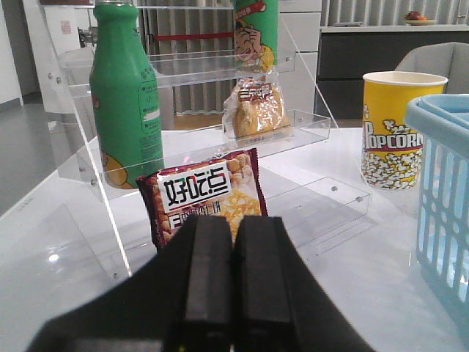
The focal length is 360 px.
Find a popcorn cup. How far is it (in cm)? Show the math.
Location: (391, 155)
Edge pixels: (403, 189), (405, 72)
Size in pixels = sqrt((405 - 403)**2 + (189 - 72)**2) = 117 px
Physical size ~ 19.6 cm
Depth = focal length * physical size / size in pixels = 360 * 19.6 / 117 = 60.3 cm
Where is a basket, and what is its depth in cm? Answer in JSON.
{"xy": [438, 116], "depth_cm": 30.4}
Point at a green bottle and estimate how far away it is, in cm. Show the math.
Location: (122, 78)
Edge pixels: (91, 97), (157, 89)
Size in pixels = sqrt((157 - 91)**2 + (97 - 89)**2) = 66 px
Physical size ~ 6.4 cm
Depth = focal length * physical size / size in pixels = 360 * 6.4 / 66 = 34.9 cm
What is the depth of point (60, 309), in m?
0.358
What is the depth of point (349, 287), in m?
0.383
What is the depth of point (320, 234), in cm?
47.8
